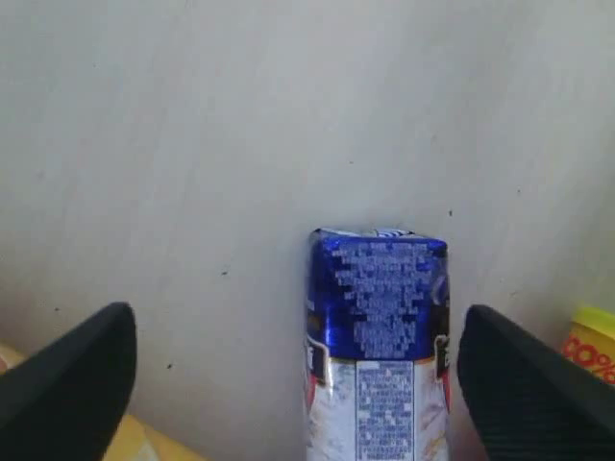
The distance from the camera to pixel column 60, row 402 is seven centimetres.
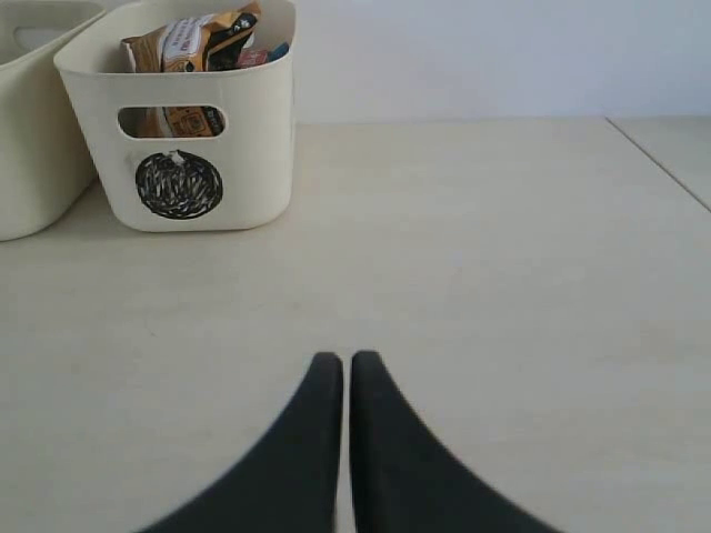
The distance from the camera to the circle bin seen at column 183, row 123 is forty-five centimetres.
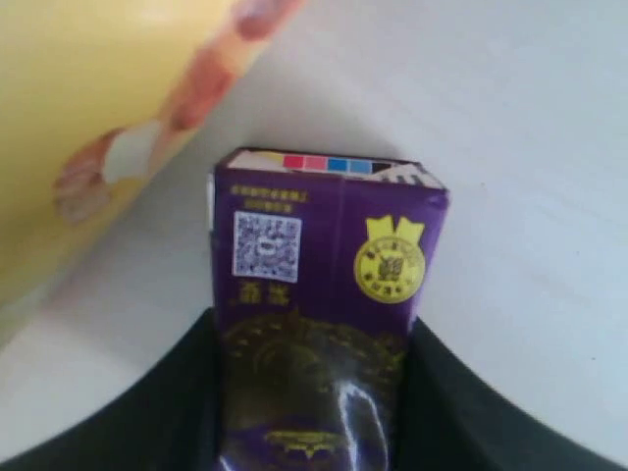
The distance from the camera to the dark purple carton seen at column 325, row 285 is nine centimetres.
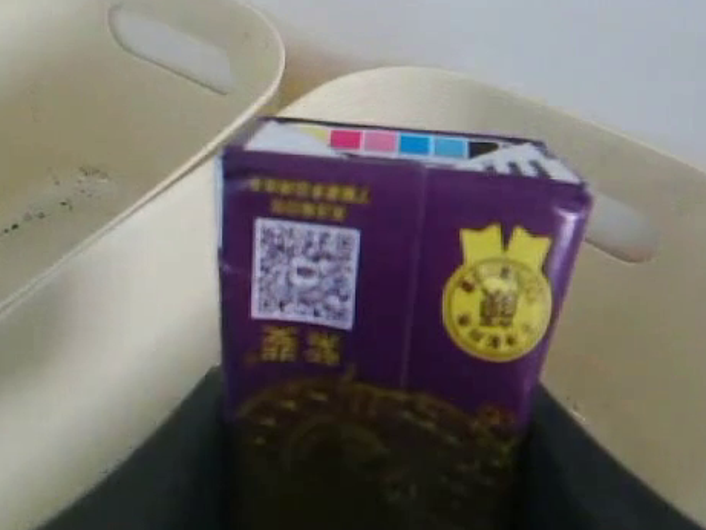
The distance from the camera to the carton seen at column 392, row 328 is nine centimetres.
